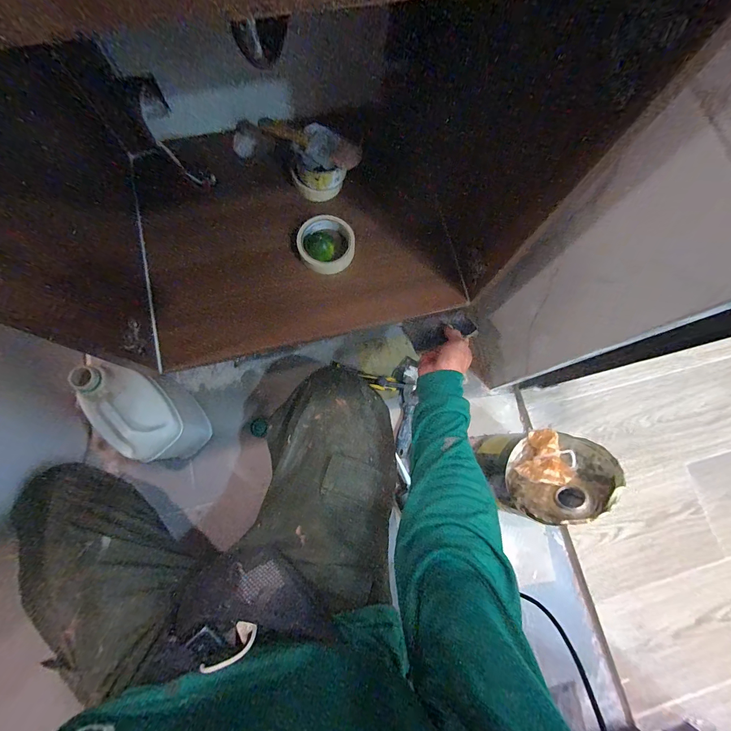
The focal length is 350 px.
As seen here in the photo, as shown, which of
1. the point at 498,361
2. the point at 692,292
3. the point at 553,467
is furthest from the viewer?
the point at 498,361

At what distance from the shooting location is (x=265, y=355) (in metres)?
0.76

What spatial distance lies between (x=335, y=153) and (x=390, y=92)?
0.11 m

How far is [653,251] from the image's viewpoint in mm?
372

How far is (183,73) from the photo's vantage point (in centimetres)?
54.3

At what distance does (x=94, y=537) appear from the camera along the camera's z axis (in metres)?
0.47

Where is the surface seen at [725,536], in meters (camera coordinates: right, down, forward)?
(0.745, 0.356, 0.729)

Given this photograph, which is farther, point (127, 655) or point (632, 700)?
point (632, 700)

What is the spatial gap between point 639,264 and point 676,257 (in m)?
0.04

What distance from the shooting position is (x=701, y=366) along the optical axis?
813 millimetres

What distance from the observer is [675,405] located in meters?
0.79

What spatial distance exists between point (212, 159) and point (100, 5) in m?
0.20

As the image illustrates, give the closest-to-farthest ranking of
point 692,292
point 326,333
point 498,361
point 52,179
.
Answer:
point 692,292 → point 52,179 → point 326,333 → point 498,361

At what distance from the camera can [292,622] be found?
15.14 inches

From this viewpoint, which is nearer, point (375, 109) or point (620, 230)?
point (620, 230)

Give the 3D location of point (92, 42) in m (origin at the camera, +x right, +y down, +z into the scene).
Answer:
(-0.350, -0.413, 0.445)

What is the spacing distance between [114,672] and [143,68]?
79.7cm

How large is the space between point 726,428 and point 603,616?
49.0cm

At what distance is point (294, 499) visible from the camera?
1.562ft

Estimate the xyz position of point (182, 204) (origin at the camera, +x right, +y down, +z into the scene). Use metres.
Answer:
(-0.293, -0.257, 0.555)

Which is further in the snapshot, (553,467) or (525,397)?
(525,397)

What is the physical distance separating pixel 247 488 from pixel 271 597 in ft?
1.18

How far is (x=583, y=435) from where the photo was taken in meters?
0.78
